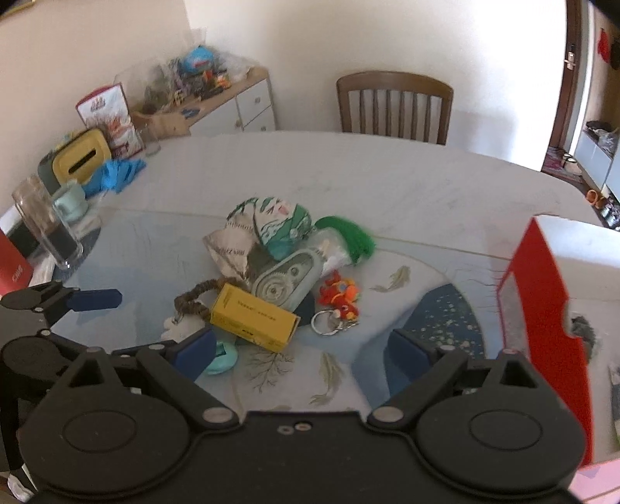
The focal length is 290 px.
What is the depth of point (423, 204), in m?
0.38
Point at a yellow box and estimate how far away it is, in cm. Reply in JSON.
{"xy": [257, 321], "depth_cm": 23.7}
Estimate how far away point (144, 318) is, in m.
0.30
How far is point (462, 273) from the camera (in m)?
0.29
